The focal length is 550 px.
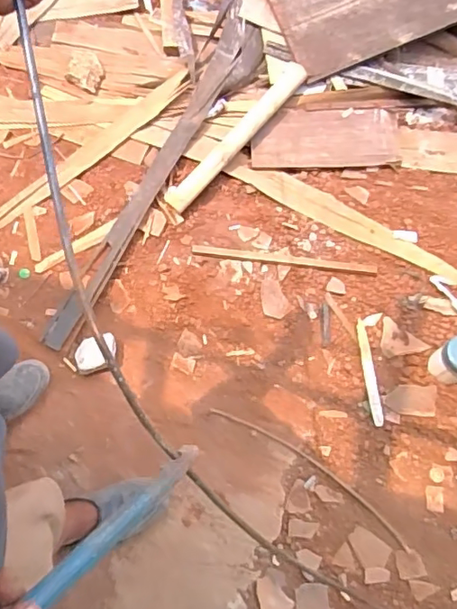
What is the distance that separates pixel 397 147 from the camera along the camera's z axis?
1.598m

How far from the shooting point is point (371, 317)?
1.432 meters

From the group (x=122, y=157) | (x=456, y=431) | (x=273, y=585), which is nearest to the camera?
(x=273, y=585)

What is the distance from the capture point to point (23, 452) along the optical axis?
4.111 feet

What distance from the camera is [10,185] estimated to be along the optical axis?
4.724ft

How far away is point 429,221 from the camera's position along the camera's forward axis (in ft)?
5.044

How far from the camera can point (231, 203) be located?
4.946ft

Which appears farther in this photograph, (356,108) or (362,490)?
(356,108)

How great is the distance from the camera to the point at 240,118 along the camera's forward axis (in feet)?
5.124

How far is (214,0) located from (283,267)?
874 millimetres

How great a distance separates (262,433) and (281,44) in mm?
1087

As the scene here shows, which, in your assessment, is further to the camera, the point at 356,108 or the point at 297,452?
the point at 356,108

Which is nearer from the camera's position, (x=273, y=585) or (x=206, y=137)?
(x=273, y=585)

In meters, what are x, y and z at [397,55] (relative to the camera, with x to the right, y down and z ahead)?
(0.498, -0.735, 1.592)

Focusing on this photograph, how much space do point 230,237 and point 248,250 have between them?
62 millimetres

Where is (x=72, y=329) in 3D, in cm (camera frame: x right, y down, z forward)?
(-38.4, 5.8, 134.6)

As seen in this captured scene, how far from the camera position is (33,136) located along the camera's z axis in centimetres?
148.3

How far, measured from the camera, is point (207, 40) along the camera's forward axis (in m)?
1.618

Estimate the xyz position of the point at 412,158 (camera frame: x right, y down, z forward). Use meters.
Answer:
(0.533, -0.429, 1.596)

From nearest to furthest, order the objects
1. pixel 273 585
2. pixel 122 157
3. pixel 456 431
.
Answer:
pixel 273 585 < pixel 456 431 < pixel 122 157

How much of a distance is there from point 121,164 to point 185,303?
43.9 cm

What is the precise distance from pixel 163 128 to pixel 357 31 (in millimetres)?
627

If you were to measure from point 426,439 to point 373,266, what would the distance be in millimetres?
447
